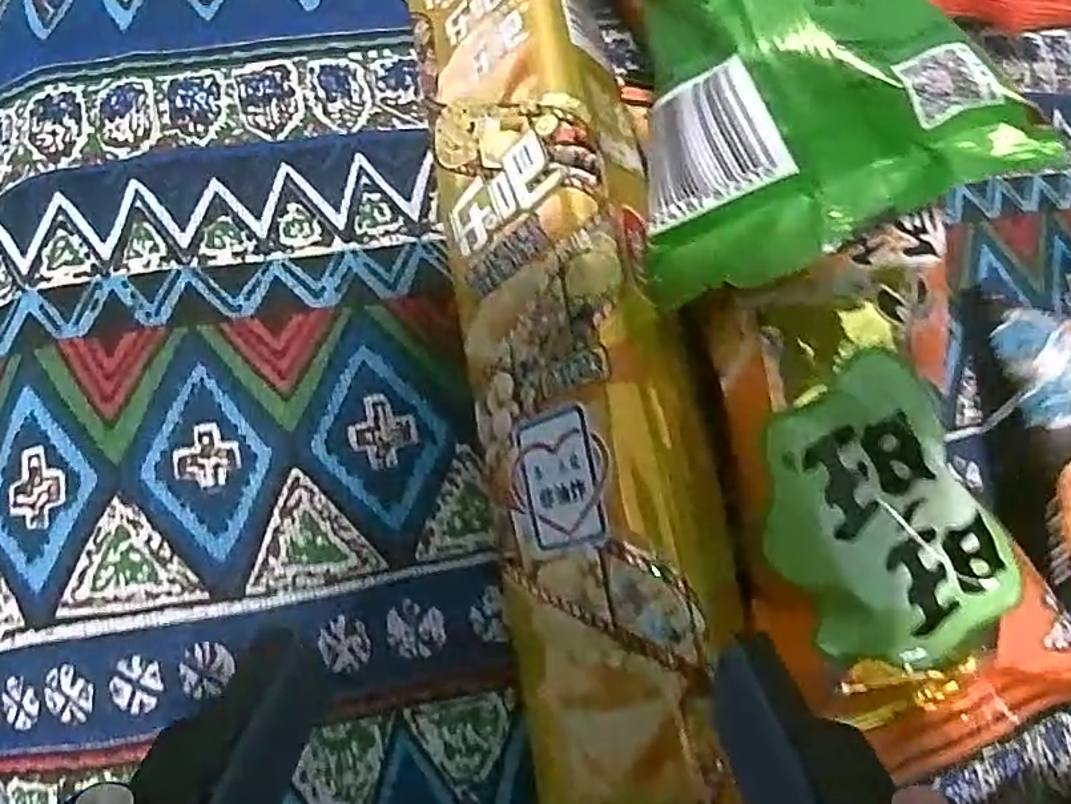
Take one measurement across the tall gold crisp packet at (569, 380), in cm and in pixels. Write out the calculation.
Real span ~ 4.0 cm
Edge pixels: (475, 397), (685, 361)
Span in the image = sqrt((685 - 475)**2 + (397 - 361)**2) = 213 px
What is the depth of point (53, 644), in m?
0.137
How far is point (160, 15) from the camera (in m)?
0.175
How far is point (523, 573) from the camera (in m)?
0.148
